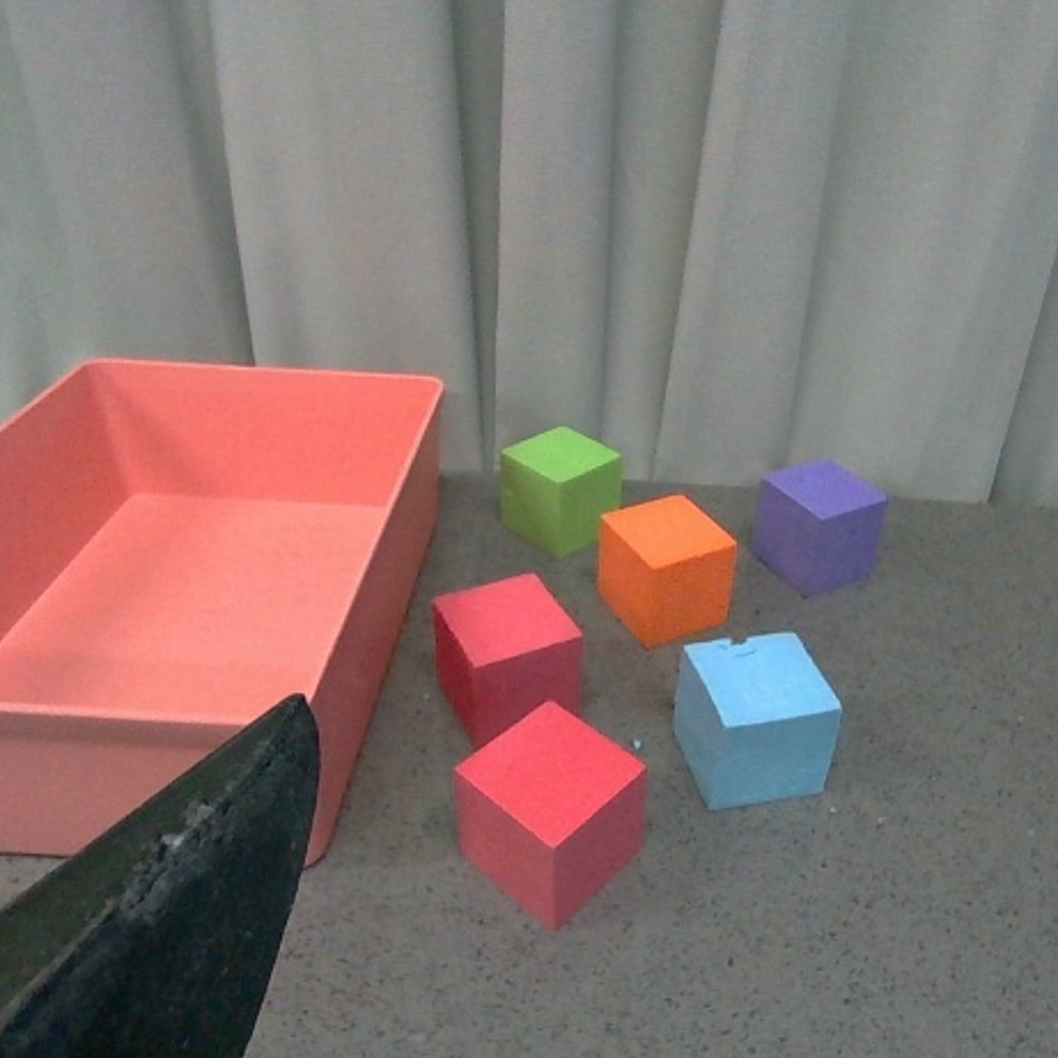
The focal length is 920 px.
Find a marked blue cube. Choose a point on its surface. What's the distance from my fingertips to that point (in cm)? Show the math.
Where the fingertips would meet: at (702, 730), depth ≈ 10.2 cm
Marked blue cube: at (756, 712), depth ≈ 42.1 cm
Ahead = object depth - fingertip depth = 42.1 - 10.2 = 31.9 cm
Right of the fingertips ≈ 5.7 cm
Down from the fingertips ≈ 5.0 cm
Straight-line distance = sqrt(ahead^2 + right^2 + down^2) = sqrt(31.9^2 + 5.7^2 + 5.0^2) = 32.8 cm
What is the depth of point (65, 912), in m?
0.067
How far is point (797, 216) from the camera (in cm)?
59.5
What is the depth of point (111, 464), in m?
0.631
